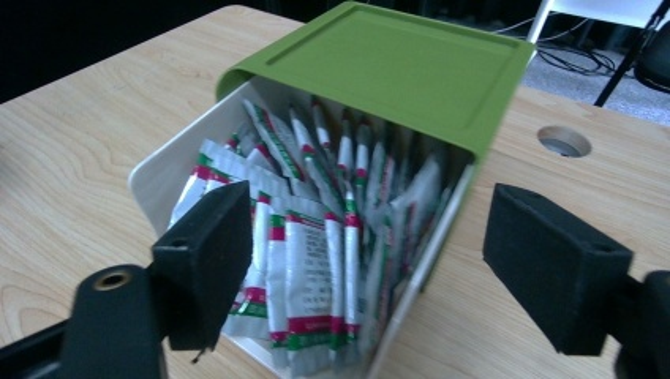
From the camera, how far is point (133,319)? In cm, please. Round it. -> 5
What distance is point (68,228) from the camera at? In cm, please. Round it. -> 28
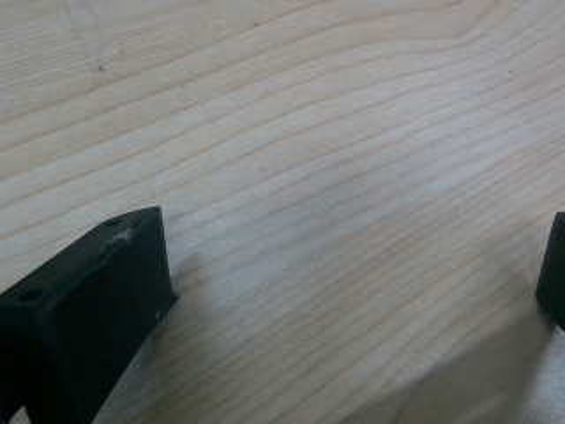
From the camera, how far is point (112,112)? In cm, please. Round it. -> 13
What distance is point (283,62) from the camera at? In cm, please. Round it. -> 13
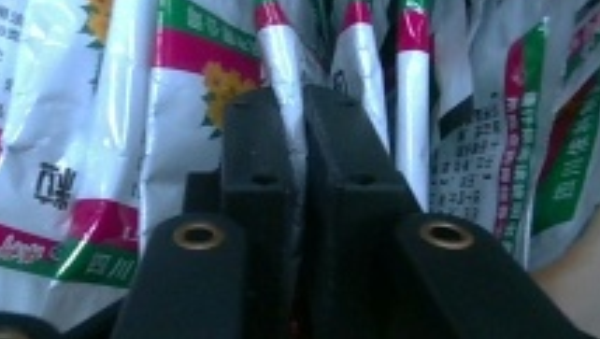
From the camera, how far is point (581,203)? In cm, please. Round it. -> 11
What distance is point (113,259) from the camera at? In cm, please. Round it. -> 10
